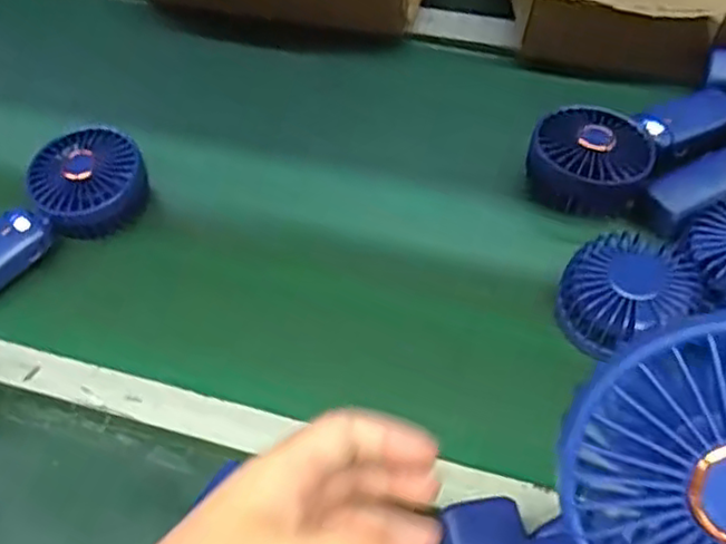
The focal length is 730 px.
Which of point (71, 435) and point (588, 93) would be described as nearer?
point (71, 435)

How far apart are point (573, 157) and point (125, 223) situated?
1.120 ft

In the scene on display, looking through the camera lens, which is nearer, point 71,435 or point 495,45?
point 71,435

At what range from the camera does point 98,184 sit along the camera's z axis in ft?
1.774

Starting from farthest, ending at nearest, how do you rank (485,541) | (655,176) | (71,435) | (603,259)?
1. (655,176)
2. (603,259)
3. (71,435)
4. (485,541)

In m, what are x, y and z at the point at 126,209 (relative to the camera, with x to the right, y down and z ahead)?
(-0.182, -0.048, 0.553)

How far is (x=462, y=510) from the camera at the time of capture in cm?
39.7

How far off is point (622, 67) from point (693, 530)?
54.5 centimetres

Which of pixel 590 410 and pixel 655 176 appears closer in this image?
pixel 590 410

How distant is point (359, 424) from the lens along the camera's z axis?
0.285 m

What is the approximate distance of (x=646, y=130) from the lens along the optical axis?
0.575 meters

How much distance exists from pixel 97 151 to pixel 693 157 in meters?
0.453

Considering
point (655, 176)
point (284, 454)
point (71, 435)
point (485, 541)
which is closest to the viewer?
point (284, 454)

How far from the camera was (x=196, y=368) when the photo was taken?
27.90 inches

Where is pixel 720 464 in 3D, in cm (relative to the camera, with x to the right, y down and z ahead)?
(9.2, 5.0, 19.1)

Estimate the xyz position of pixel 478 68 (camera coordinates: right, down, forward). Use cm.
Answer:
(10.7, -18.9, 70.3)

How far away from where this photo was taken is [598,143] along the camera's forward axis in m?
0.556

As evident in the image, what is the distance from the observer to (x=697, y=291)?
1.610 feet

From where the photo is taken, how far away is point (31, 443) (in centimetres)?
44.7

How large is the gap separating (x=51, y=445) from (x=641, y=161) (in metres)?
0.456

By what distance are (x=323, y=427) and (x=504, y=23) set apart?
1.701 ft

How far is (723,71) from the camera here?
622 millimetres

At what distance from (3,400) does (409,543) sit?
320mm
